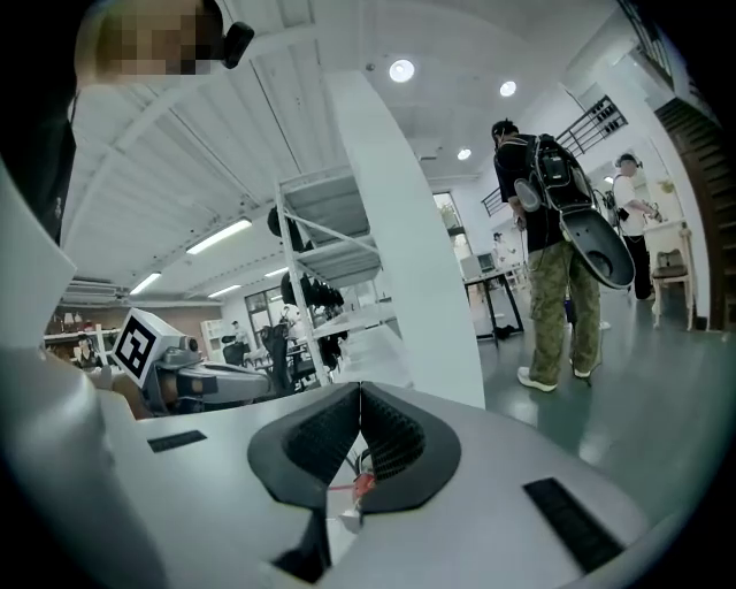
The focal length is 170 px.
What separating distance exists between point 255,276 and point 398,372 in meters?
3.754

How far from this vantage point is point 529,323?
169.9 centimetres

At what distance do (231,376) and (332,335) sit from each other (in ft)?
4.207

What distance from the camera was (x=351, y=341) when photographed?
2.082 meters

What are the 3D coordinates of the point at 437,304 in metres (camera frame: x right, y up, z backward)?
(0.261, -0.046, -0.631)

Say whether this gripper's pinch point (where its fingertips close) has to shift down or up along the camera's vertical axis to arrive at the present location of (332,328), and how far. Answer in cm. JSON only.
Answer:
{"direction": "down", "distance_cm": 12.4}

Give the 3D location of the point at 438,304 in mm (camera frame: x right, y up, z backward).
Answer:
(266, -47, -630)

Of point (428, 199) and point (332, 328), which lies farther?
point (332, 328)

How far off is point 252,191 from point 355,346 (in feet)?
7.304

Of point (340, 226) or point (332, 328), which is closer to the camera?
point (332, 328)

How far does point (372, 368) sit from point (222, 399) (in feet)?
3.651

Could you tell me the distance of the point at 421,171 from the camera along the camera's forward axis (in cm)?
64.9

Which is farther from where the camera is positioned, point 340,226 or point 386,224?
point 340,226

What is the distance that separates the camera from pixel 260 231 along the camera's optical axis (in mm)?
2491

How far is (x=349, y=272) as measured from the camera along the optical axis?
1562 mm

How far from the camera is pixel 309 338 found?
80.7 cm

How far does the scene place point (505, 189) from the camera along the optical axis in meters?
0.822

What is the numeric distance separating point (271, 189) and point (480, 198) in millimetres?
4968

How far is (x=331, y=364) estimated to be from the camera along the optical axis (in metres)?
1.113

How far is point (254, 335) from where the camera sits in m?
3.895

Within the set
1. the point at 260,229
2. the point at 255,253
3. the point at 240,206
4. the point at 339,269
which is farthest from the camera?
the point at 255,253

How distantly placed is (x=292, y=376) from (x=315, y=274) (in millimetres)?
1253

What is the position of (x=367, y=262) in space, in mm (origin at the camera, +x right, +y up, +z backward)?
(-9, 244, -1439)

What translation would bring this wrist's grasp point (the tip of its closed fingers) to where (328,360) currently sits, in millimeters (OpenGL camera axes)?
(-262, -407, -997)

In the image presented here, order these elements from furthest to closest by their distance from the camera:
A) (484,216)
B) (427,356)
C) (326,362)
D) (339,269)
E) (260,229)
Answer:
(484,216)
(260,229)
(339,269)
(326,362)
(427,356)

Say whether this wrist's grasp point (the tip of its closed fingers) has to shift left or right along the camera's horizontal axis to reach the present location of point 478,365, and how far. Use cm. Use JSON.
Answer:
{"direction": "right", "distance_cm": 45.9}

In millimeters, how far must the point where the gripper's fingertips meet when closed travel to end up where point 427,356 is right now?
605
